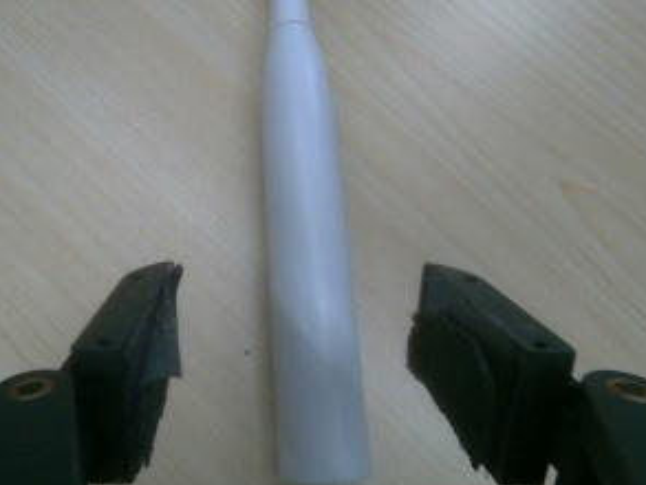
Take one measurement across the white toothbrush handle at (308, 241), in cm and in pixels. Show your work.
Real size ≈ 2.4 cm
Edges: (267, 244), (347, 239)
Apparent size = √((347 − 267)² + (244 − 239)²) = 80 px
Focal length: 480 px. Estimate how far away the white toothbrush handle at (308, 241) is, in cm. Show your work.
Depth = focal length × real size / apparent size = 480 × 2.4 / 80 = 14.4 cm
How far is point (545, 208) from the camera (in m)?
0.182
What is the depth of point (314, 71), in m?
0.164
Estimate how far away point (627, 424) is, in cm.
5.9
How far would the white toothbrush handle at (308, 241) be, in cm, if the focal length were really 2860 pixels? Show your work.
Depth = focal length × real size / apparent size = 2860 × 2.4 / 80 = 85.8 cm
